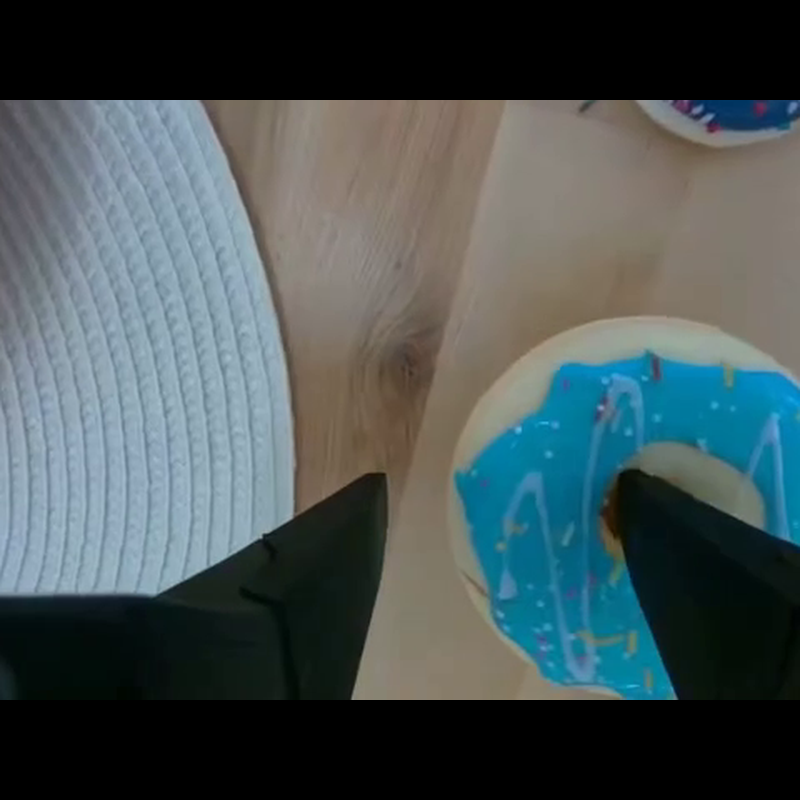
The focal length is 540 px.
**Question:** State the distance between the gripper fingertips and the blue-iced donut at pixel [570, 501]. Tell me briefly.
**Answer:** 13 millimetres in a straight line.

